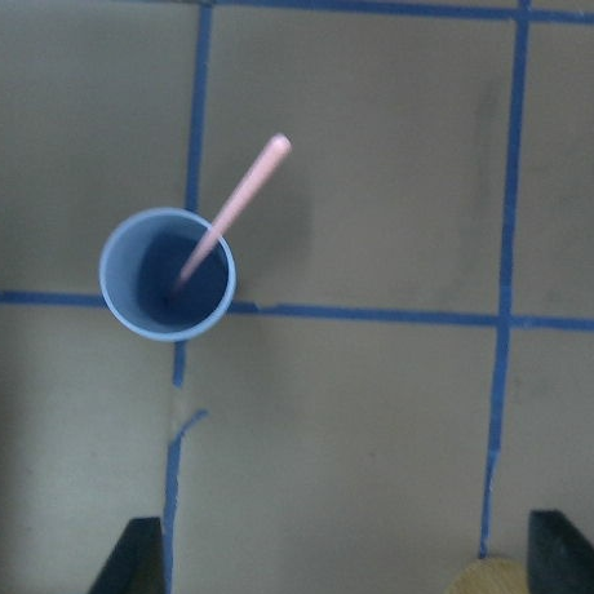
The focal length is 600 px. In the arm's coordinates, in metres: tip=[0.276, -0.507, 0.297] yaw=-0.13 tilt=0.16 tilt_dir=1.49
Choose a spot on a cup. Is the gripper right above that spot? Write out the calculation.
Cup: at (149, 245)
Spot straight below the gripper: (318, 411)
Gap right in the picture: about -0.117 m
Gap up in the picture: about 0.122 m
Picture right, in the arm's axes = (cos(yaw), sin(yaw)) = (cos(-0.13), sin(-0.13)) = (0.992, -0.130)
Picture up, in the arm's axes = (-sin(yaw), cos(yaw)) = (0.130, 0.992)
Move = gap right * picture right + gap up * picture up = -0.117 * (0.992, -0.130) + 0.122 * (0.130, 0.992) = (-0.100, 0.136) m
Goal = tip + move = (0.276, -0.507) + (-0.100, 0.136) = (0.176, -0.371) m
Distance to move = sqrt((-0.100)^2 + 0.136^2) = 0.169 m
Lined up (within 0.02 m)? 0.169 >= 0.02, so no
